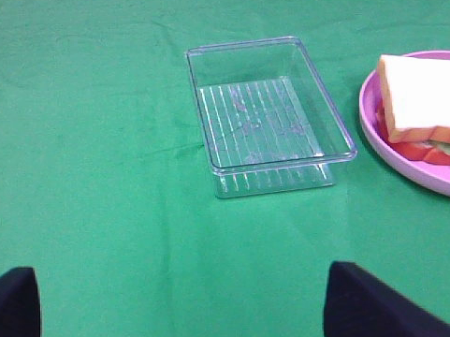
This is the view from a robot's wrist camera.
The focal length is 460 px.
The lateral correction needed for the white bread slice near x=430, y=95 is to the right.
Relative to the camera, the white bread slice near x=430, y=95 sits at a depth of 0.453 m.
